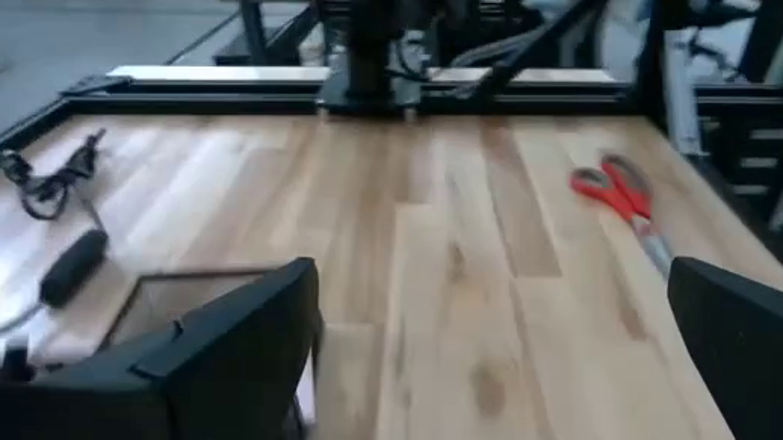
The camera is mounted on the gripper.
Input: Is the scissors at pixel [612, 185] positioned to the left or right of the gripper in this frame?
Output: Right.
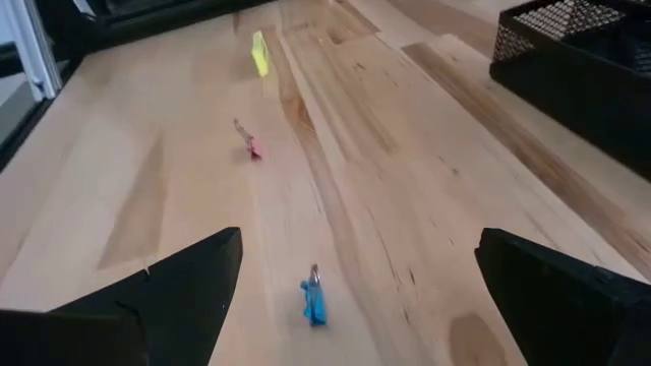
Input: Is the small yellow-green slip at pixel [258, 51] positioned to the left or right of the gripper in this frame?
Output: Left.
